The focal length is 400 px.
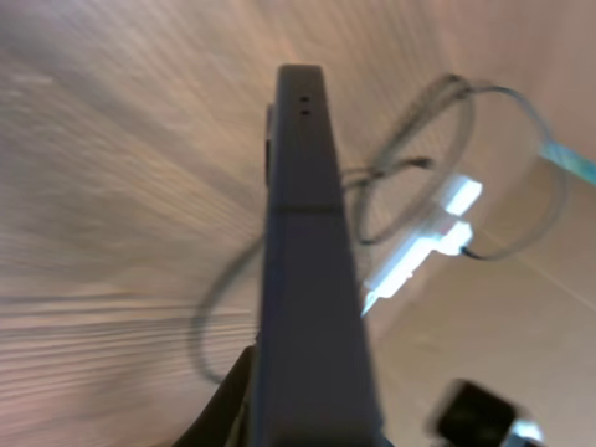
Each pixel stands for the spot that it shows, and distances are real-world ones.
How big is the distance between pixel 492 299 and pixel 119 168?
88.7 centimetres

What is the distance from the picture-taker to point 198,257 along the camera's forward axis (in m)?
0.27

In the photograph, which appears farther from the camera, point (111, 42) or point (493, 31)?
point (493, 31)

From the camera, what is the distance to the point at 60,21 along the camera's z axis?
13.2 centimetres

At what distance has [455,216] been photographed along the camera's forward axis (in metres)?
0.55

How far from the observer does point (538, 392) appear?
810mm

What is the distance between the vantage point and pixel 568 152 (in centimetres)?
86.0

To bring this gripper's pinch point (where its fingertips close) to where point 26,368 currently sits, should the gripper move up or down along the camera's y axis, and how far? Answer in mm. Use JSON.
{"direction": "down", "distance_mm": 46}

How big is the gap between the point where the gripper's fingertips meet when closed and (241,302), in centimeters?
26.0

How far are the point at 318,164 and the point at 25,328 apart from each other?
0.651 feet

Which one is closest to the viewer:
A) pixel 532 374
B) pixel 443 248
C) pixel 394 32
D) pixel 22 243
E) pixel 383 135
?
pixel 22 243

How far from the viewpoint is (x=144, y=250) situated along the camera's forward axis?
0.23 metres

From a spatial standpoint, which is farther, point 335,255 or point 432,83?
point 432,83

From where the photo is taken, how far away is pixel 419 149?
1.337ft

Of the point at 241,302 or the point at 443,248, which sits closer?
the point at 241,302

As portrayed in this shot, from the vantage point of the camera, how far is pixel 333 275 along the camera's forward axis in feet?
0.20

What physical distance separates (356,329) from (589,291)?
0.98 meters

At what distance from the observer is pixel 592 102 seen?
67.8 centimetres

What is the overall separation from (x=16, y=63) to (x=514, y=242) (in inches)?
38.01

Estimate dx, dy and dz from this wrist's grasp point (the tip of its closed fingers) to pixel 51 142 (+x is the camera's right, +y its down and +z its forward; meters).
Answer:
(-0.093, -0.065, 0.059)

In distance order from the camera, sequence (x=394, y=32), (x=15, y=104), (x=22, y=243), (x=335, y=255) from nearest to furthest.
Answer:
1. (x=335, y=255)
2. (x=15, y=104)
3. (x=22, y=243)
4. (x=394, y=32)

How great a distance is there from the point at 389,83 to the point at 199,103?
0.16m

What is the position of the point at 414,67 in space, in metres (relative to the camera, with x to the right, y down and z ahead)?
(0.087, -0.117, 0.305)

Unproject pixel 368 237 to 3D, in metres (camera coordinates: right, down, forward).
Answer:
(0.080, 0.016, 0.462)

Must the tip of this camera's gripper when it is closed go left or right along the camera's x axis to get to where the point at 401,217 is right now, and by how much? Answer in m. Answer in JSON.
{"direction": "right", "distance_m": 0.130}

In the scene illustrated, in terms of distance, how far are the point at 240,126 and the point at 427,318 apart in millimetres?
822

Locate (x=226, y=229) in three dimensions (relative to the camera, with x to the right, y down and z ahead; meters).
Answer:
(-0.047, 0.004, 0.267)
